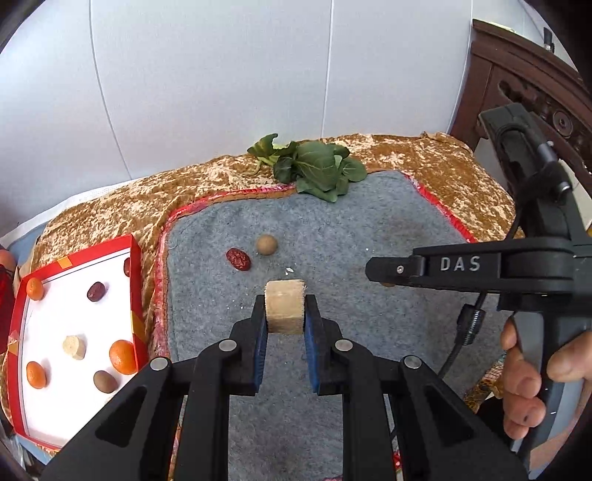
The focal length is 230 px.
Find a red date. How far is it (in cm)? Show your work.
Position in the image: (239, 259)
Endpoints: (229, 249), (249, 269)
Size in pixels = sqrt((249 - 229)^2 + (269 - 249)^2) = 28 px
Physical size: about 3.1 cm
Distance = focal length * physical size / size in pixels = 230 * 3.1 / 28 = 25.5 cm
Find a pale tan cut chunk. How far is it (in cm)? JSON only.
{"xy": [285, 309], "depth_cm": 10.0}
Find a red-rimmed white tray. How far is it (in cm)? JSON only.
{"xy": [135, 281], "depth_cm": 21.5}
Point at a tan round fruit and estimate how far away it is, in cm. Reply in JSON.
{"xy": [266, 244], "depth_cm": 25.5}
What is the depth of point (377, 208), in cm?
30.1
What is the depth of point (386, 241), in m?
0.275
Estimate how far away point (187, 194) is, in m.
0.305
